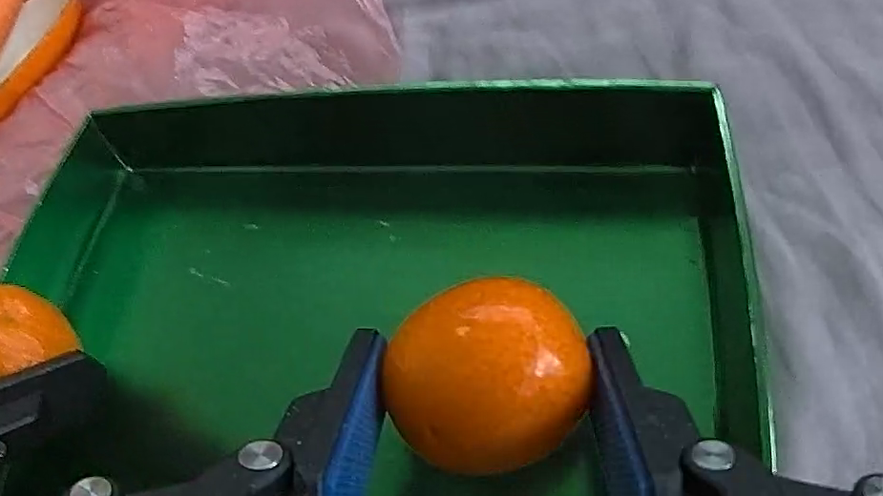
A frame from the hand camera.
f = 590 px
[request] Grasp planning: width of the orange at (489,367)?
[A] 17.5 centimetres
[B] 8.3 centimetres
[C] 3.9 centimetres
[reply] [C]
